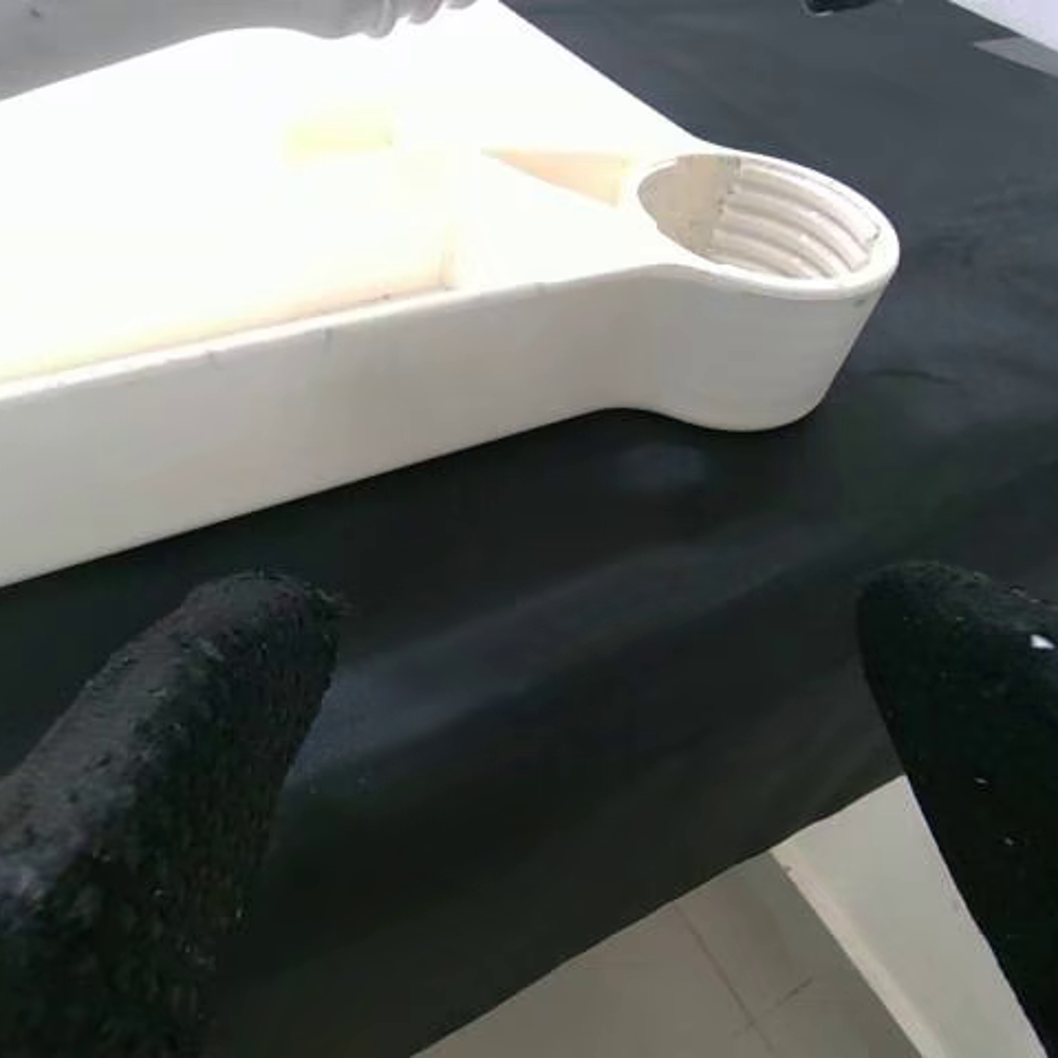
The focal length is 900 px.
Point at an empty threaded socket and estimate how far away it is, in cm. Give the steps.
Location: (763, 219)
Endpoints: (644, 179), (874, 251)
Span in pixels = √((874 - 644)² + (251 - 179)²) = 241 px
True span ≈ 5.1 cm
Depth = focal length × true span / span in pixels = 900 × 5.1 / 241 = 19.0 cm
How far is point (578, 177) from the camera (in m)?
0.202
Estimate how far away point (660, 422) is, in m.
0.194
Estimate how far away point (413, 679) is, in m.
0.145
